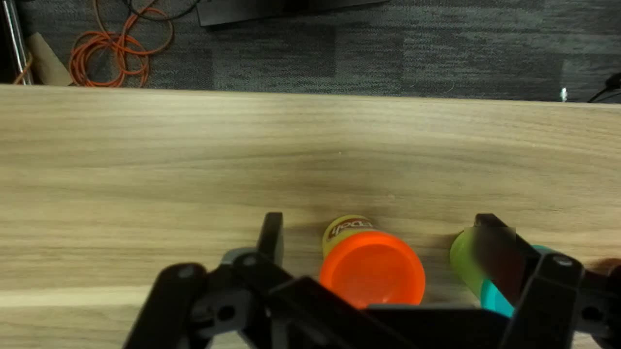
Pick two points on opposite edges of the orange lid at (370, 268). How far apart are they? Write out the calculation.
Actual size ≈ 4.9 cm
Edge pixels: (320, 272), (422, 265)
Size in the image = √((422 - 320)² + (272 - 265)²) = 102 px
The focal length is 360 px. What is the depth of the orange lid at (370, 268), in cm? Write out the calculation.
Depth = focal length × actual size / size in the image = 360 × 4.9 / 102 = 17.3 cm
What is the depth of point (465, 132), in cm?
21.7
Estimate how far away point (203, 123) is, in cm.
20.4
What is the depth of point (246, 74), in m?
1.25
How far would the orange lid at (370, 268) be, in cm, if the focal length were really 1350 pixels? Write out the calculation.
Depth = focal length × actual size / size in the image = 1350 × 4.9 / 102 = 64.9 cm
